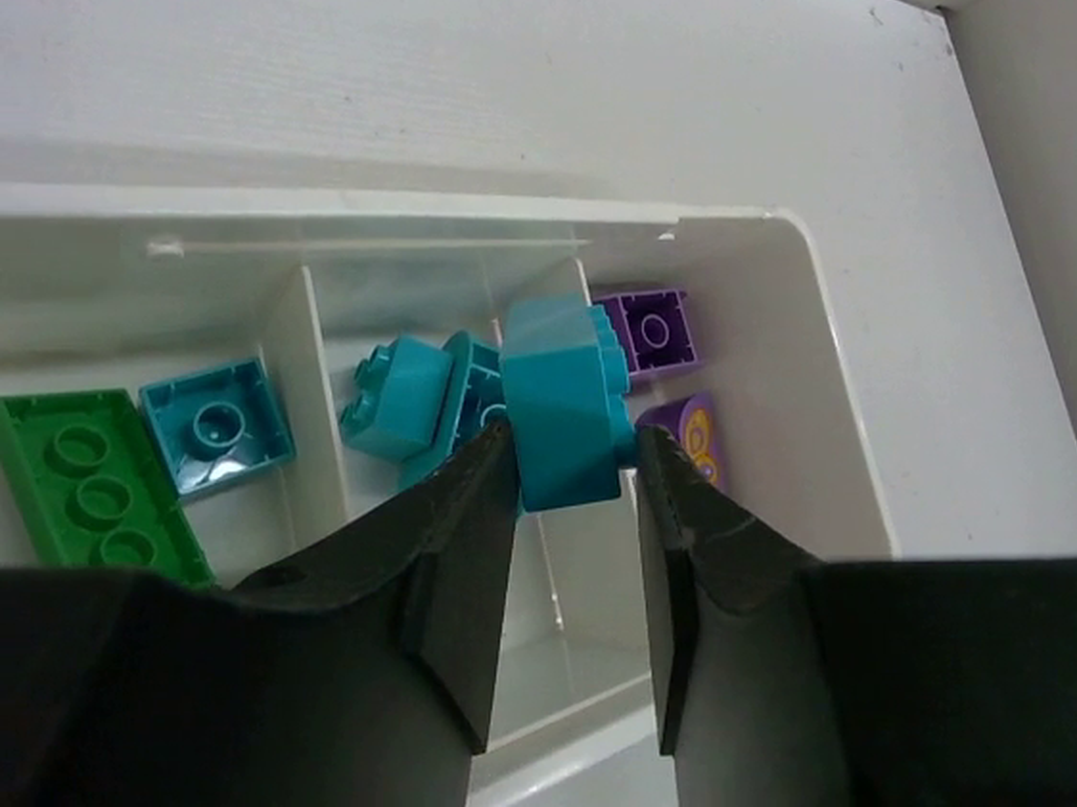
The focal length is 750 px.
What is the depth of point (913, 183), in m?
0.517
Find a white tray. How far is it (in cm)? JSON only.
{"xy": [836, 390], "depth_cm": 27.2}
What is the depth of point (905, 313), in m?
0.470
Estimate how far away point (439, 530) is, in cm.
9.3
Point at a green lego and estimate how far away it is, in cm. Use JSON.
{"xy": [87, 482], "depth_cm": 18.5}
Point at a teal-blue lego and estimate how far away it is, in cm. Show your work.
Pixel: (568, 401)
Edge pixels: (507, 409), (628, 388)
Span in pixels = √((628 - 507)² + (409 - 388)²) = 123 px
Actual span ≈ 2.4 cm
Distance = focal length · actual span / span in pixels = 750 · 2.4 / 123 = 14.6 cm
